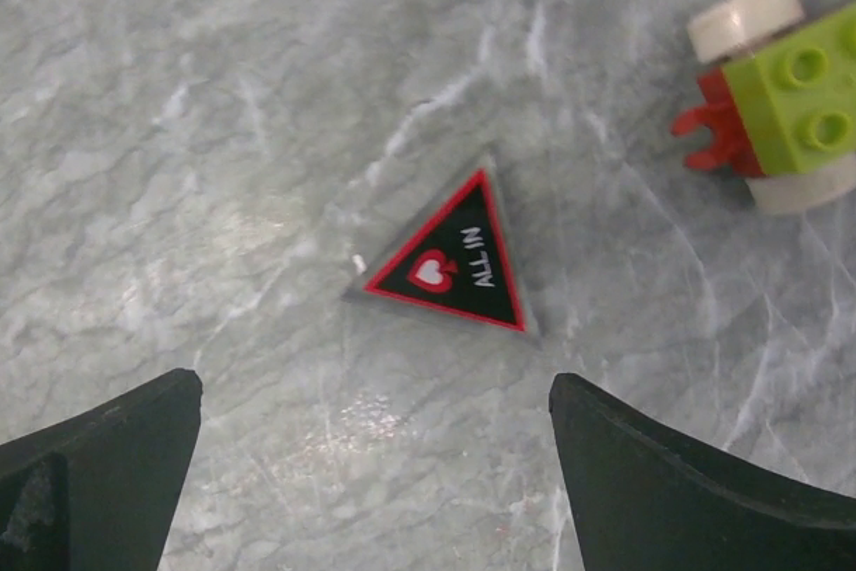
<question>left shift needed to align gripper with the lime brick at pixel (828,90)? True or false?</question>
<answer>False</answer>
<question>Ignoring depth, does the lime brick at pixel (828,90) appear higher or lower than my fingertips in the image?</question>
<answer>Higher</answer>
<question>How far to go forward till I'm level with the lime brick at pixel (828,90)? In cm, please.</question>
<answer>5.1</answer>
